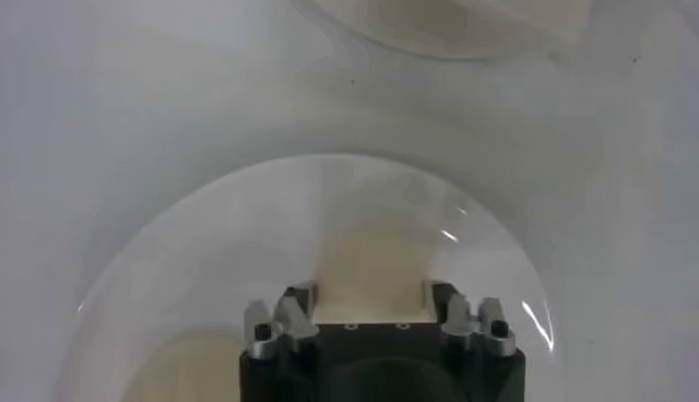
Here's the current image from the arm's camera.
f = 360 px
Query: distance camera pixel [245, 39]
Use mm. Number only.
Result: 219
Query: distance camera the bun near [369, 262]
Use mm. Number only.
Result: 228
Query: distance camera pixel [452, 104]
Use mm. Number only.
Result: 246
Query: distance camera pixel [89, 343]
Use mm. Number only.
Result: 194
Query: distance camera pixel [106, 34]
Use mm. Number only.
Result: 205
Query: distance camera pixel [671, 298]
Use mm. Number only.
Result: 287
